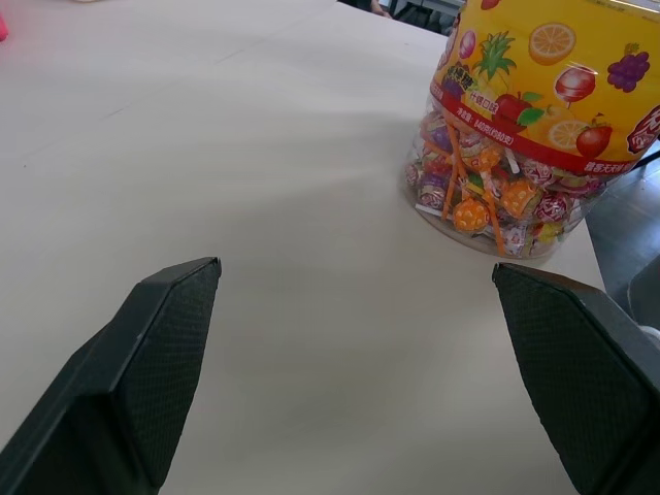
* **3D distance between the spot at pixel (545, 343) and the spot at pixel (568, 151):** 18.2 centimeters
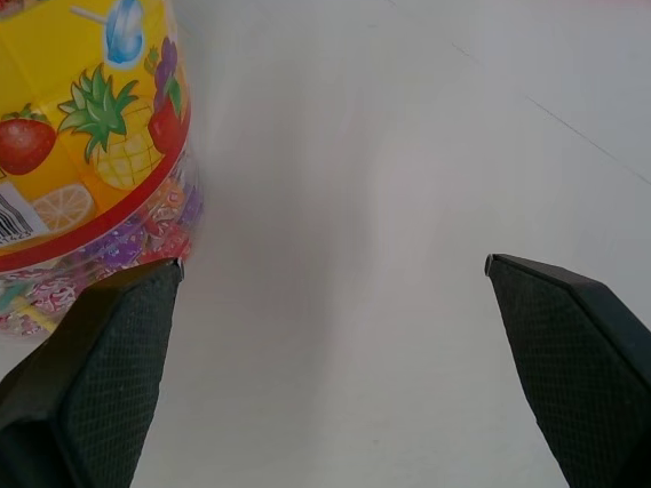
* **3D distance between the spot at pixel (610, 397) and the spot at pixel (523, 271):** 3.1 centimeters
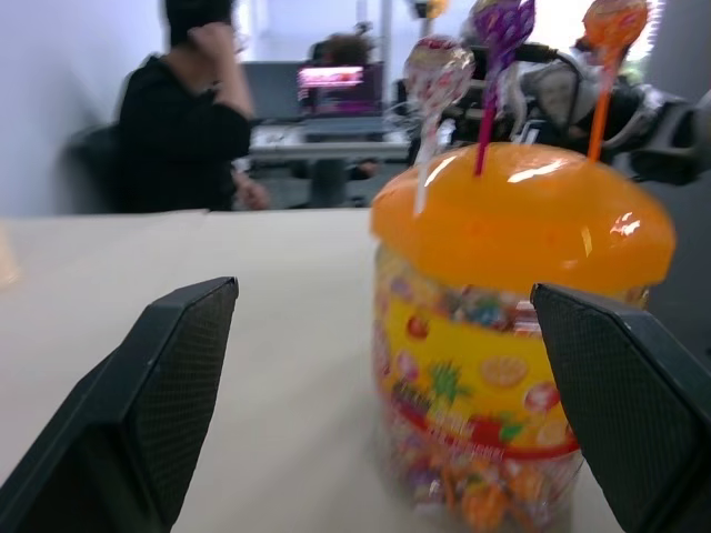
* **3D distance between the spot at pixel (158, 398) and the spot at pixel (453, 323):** 14.0 centimeters
